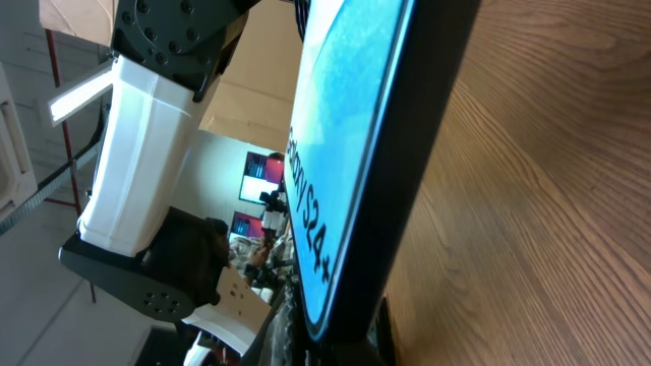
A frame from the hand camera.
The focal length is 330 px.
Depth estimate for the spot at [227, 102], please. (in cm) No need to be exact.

Somewhere near 89 centimetres.

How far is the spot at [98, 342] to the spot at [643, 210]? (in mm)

Around 4973 millimetres, point to point.

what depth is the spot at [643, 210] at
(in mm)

Estimated at 227 millimetres.

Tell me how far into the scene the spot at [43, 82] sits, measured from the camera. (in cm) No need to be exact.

The depth is 305 centimetres.

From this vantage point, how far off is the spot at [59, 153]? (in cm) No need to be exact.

Maybe 336 centimetres.

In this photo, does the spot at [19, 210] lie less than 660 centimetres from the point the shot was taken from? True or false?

true

